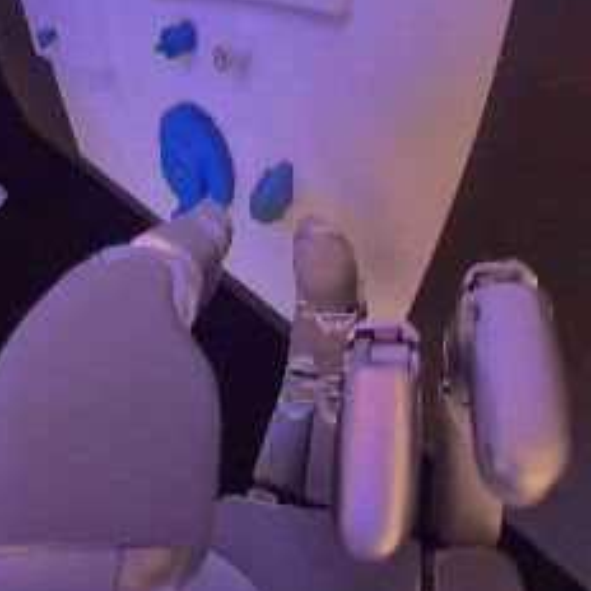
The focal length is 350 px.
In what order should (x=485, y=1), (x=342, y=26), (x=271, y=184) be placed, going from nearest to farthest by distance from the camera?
(x=485, y=1) < (x=342, y=26) < (x=271, y=184)

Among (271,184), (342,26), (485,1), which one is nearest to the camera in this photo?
(485,1)

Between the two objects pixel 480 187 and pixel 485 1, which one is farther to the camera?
pixel 480 187

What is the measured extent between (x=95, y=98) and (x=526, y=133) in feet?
1.057

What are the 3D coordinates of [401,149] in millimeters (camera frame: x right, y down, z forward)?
(43, -47, 132)

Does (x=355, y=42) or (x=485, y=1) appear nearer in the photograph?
(x=485, y=1)

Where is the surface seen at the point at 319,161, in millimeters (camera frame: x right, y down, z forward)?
(12, -51, 162)

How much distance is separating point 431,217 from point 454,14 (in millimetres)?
67

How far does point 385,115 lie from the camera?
128 mm

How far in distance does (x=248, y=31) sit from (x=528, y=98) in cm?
11.8

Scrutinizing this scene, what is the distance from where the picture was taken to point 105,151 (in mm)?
307

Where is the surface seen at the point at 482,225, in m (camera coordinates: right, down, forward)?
(0.076, -0.022, 0.129)

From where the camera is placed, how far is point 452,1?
0.089 metres

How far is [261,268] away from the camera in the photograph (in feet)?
0.782

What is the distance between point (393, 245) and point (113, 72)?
0.230 meters

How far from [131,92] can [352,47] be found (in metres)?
0.186

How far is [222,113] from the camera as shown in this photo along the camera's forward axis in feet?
0.595

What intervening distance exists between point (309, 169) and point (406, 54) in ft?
0.232

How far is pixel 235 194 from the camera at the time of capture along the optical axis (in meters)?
0.213

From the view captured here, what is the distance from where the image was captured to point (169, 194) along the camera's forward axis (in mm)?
271

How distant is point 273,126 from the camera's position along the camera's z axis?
16.6 centimetres

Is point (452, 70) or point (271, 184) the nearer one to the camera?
point (452, 70)

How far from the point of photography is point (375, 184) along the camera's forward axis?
15.0 cm
